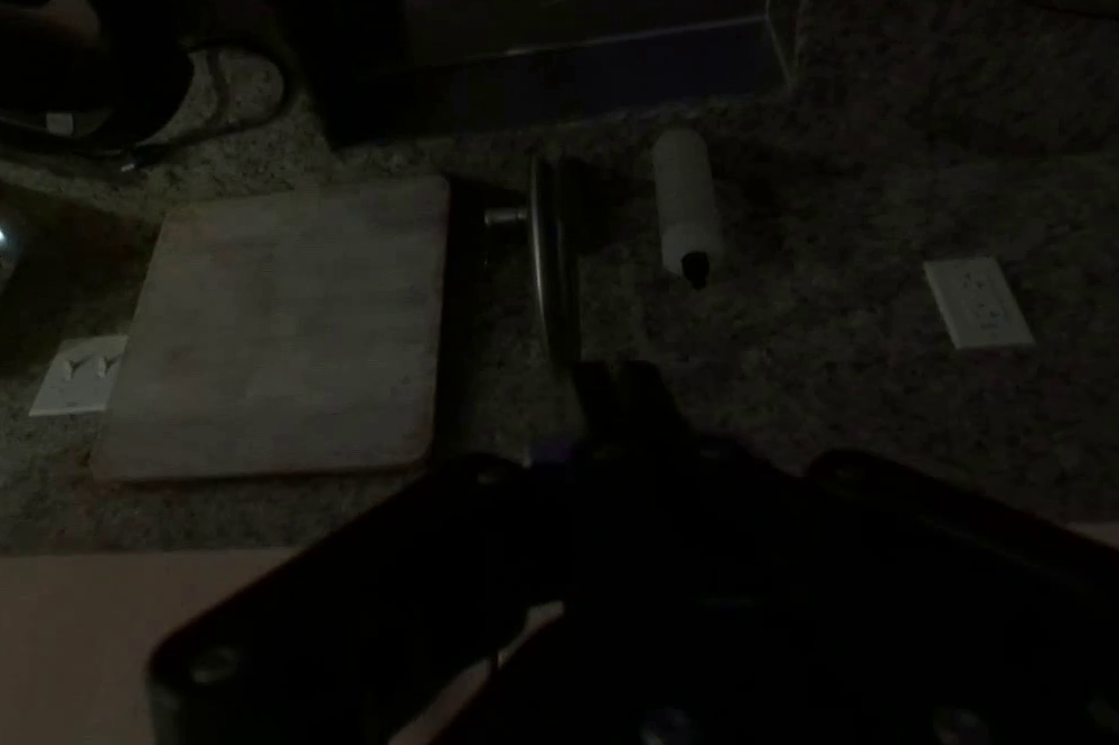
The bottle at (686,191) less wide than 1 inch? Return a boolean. False
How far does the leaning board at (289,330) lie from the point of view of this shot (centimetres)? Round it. 93 centimetres
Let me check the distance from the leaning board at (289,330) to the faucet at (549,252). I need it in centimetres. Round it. 38 centimetres
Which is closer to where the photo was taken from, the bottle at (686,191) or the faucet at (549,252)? The faucet
